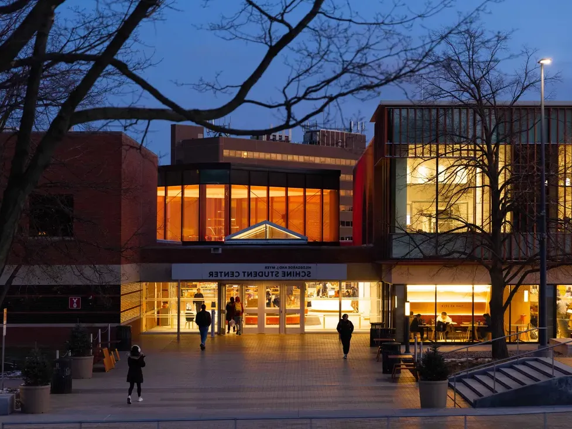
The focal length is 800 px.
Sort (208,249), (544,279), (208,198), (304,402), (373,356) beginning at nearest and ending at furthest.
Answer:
(304,402) → (544,279) → (373,356) → (208,249) → (208,198)

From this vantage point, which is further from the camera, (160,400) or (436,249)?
(436,249)

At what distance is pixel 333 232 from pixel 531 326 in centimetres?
2118

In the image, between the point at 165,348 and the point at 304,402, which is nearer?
the point at 304,402

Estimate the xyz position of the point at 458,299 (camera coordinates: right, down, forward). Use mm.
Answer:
(6879, 3416, 31958)

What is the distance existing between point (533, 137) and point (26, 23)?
2599 centimetres

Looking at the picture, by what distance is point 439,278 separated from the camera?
31643 millimetres

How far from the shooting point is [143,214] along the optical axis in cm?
3739

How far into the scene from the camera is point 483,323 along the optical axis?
3172cm

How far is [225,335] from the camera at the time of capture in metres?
36.5

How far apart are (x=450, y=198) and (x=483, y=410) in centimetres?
884

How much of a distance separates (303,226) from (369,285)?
12315 millimetres

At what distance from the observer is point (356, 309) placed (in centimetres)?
3748

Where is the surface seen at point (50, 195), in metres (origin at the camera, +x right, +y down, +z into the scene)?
(-5.85, -0.46, 19.98)

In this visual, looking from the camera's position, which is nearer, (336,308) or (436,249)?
(436,249)

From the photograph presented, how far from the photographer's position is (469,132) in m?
31.2

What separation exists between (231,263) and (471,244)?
1237 centimetres

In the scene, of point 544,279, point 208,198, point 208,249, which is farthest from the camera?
point 208,198

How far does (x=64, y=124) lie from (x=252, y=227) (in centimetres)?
2935

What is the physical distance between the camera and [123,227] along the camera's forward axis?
32.9m

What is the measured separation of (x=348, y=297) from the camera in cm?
3740

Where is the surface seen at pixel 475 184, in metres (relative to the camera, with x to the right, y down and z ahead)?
(7.08, -1.14, 29.81)

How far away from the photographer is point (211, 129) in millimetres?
8686
